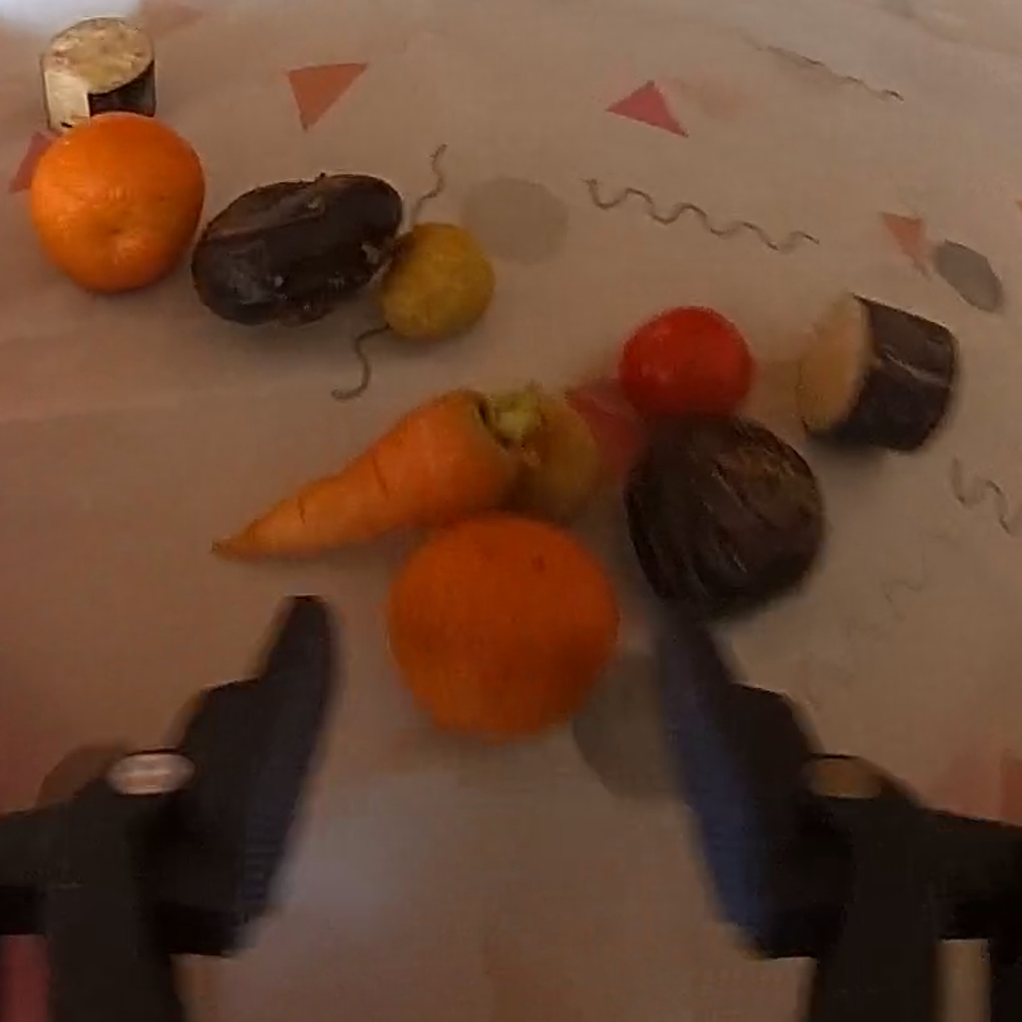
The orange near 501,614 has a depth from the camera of 12.7 centimetres.
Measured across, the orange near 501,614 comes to 3.8 centimetres.
